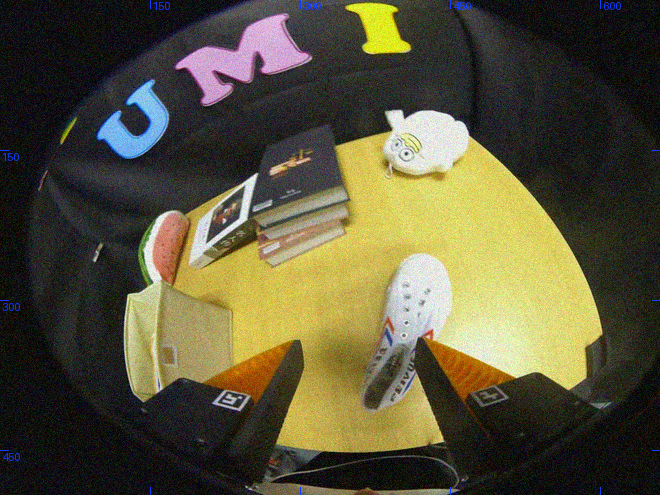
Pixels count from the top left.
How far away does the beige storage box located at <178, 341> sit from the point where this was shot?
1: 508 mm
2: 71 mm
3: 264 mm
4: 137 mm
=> 3
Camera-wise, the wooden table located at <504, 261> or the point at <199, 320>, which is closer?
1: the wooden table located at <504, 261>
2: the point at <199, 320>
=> 1
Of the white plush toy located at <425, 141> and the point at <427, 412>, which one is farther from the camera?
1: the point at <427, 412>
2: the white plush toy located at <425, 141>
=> 2
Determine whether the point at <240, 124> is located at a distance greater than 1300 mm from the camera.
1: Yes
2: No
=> 2
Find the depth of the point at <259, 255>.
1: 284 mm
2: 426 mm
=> 2
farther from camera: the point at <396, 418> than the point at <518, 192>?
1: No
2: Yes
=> 1
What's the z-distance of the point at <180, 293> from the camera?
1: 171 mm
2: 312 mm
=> 2
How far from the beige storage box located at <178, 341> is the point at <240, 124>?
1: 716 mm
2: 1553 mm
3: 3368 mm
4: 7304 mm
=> 1
